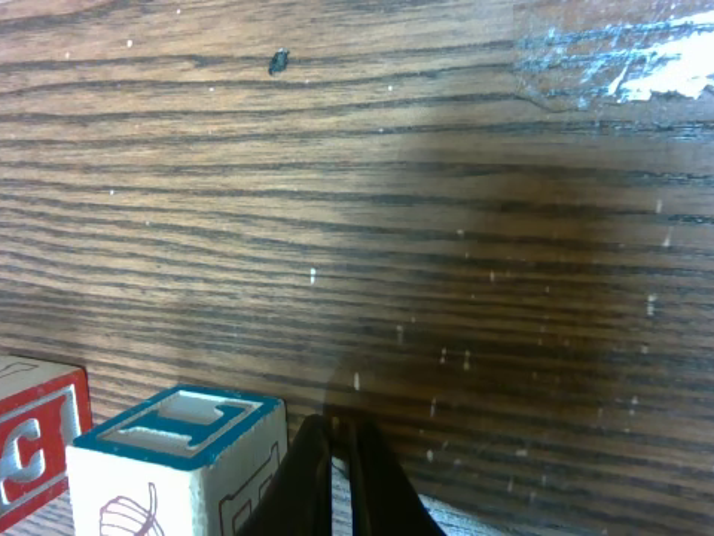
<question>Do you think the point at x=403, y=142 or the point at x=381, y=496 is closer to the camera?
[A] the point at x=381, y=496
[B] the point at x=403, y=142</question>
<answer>A</answer>
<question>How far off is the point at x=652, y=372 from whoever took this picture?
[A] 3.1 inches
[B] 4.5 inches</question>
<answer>A</answer>
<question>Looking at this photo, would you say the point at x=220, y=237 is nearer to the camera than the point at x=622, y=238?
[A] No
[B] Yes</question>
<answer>A</answer>
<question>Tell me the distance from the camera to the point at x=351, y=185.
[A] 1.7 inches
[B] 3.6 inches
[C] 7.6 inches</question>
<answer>B</answer>
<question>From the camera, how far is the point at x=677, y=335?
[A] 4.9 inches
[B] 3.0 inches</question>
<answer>B</answer>
